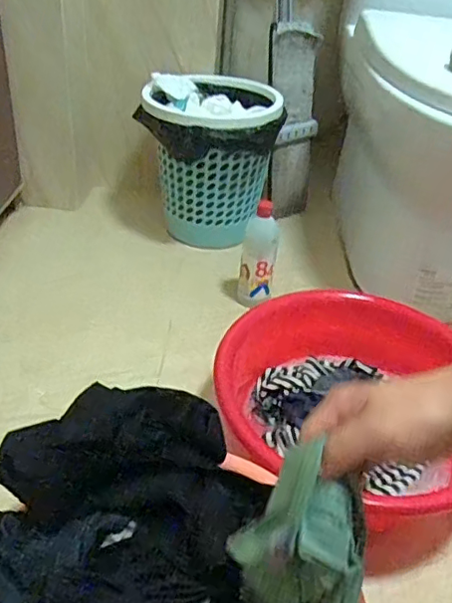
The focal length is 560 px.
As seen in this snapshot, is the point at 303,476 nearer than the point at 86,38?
Yes

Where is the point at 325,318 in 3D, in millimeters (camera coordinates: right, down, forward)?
(149, 26, 842)

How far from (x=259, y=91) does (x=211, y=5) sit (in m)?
0.204

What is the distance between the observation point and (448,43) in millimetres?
953

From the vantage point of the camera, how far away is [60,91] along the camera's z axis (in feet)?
3.664

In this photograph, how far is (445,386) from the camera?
37.1 cm

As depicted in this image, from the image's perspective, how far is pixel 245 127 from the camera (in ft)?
3.163

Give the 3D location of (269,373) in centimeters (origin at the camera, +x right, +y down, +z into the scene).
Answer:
(6.4, 10.6, 83.3)

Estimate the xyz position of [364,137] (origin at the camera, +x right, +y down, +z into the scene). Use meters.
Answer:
(0.250, -0.295, 0.999)

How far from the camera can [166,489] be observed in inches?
20.51

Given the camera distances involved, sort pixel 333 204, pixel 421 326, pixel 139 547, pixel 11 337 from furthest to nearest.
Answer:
pixel 333 204
pixel 11 337
pixel 421 326
pixel 139 547

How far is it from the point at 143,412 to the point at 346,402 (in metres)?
0.245

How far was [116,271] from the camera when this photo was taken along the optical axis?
1.086 m

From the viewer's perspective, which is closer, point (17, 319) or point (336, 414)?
point (336, 414)

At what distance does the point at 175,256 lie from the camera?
3.689 ft

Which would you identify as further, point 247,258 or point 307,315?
point 247,258

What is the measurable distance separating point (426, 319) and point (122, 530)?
1.753 feet

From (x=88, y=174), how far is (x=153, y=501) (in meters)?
0.873

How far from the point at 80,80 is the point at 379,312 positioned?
76.0cm

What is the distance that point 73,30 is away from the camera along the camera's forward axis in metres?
1.069

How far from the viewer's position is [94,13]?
106.9 cm

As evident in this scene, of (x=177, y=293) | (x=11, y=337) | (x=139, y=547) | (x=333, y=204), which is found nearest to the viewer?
(x=139, y=547)

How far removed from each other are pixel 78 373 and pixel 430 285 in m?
0.610
